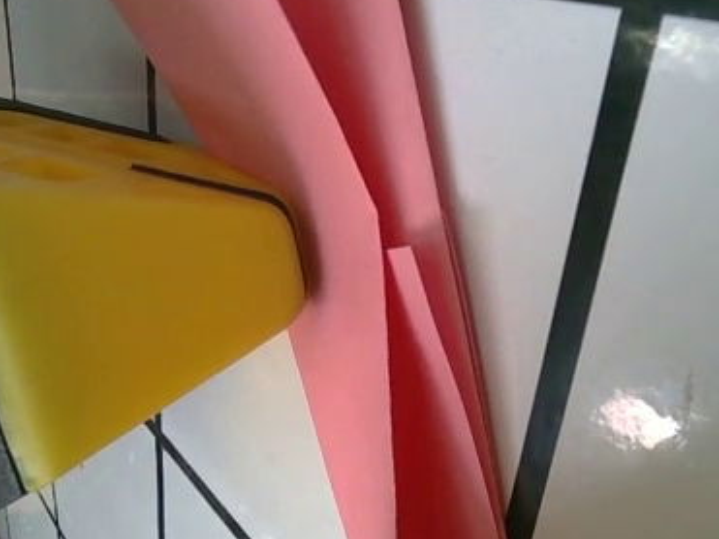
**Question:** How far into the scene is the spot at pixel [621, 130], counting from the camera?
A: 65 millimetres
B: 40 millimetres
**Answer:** A

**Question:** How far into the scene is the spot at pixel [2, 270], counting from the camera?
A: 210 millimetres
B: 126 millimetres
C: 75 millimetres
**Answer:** C

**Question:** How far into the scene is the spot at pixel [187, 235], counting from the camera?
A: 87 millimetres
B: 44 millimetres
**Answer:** A

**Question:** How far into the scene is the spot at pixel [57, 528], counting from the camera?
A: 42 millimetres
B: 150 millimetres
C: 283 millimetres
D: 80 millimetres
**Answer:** C

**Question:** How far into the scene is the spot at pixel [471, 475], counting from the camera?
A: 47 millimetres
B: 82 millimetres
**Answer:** B

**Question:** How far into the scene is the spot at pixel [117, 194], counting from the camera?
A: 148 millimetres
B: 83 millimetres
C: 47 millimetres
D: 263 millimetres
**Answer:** B

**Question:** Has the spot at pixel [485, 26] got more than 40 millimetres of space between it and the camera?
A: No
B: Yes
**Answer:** B

